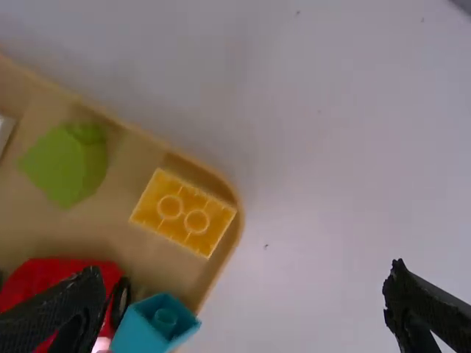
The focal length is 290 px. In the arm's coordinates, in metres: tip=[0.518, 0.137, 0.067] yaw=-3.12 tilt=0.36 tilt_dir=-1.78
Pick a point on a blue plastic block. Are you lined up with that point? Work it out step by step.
Blue plastic block: at (146, 330)
Spot straight below the gripper: (233, 228)
Gap right in the picture ≈ -0.048 m
Gap up in the picture ≈ -0.052 m
Picture right, in the arm's axes = (cos(yaw), sin(yaw)) = (cos(-3.12), sin(-3.12)) = (-1.000, -0.022)
Picture up, in the arm's axes = (-sin(yaw), cos(yaw)) = (0.022, -1.000)
Move = gap right · picture right + gap up · picture up = -0.048 · (-1.000, -0.022) + (-0.052) · (0.022, -1.000) = (0.047, 0.053) m
New position = tip + move = (0.518, 0.137) + (0.047, 0.053) = (0.565, 0.190) m
Length of the move = √(0.047² + 0.053²) = 0.071 m
Lined up (within 0.02 m)? 0.071 ≥ 0.02, so no
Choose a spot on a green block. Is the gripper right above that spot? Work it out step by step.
Green block: at (66, 163)
Spot straight below the gripper: (233, 228)
Gap right in the picture ≈ -0.080 m
Gap up in the picture ≈ 0.038 m
Picture right, in the arm's axes = (cos(yaw), sin(yaw)) = (cos(-3.12), sin(-3.12)) = (-1.000, -0.022)
Picture up, in the arm's axes = (-sin(yaw), cos(yaw)) = (0.022, -1.000)
Move = gap right · picture right + gap up · picture up = -0.080 · (-1.000, -0.022) + 0.038 · (0.022, -1.000) = (0.081, -0.036) m
New position = tip + move = (0.518, 0.137) + (0.081, -0.036) = (0.599, 0.101) m
Length of the move = √(0.081² + (-0.036)²) = 0.089 m
Lined up (within 0.02 m)? 0.089 ≥ 0.02, so no
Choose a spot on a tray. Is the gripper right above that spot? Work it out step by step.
Tray: at (93, 229)
Spot straight below the gripper: (233, 228)
Gap right in the picture ≈ -0.084 m
Gap up in the picture ≈ -0.004 m
Picture right, in the arm's axes = (cos(yaw), sin(yaw)) = (cos(-3.12), sin(-3.12)) = (-1.000, -0.022)
Picture up, in the arm's axes = (-sin(yaw), cos(yaw)) = (0.022, -1.000)
Move = gap right · picture right + gap up · picture up = -0.084 · (-1.000, -0.022) + (-0.004) · (0.022, -1.000) = (0.084, 0.006) m
New position = tip + move = (0.518, 0.137) + (0.084, 0.006) = (0.602, 0.143) m
Length of the move = √(0.084² + 0.006²) = 0.084 m
Lined up (within 0.02 m)? 0.084 ≥ 0.02, so no
